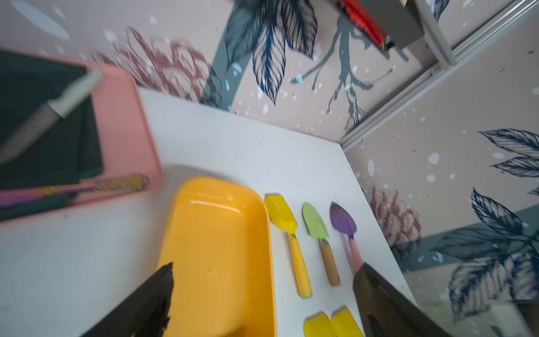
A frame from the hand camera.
(1) Relative to the gripper, how far over to the left or right is the green blade seen at 311,216?
Solution: From here, 11.9cm to the right.
(2) left/right distance from the fingertips to the yellow shovel seen at 281,215
Solution: It comes to 3.4cm to the right.
(3) How much does the wrist need to advance for the fingertips to be even with the yellow shovel seen at 281,215?
Solution: The yellow shovel seen at 281,215: 25.9cm.
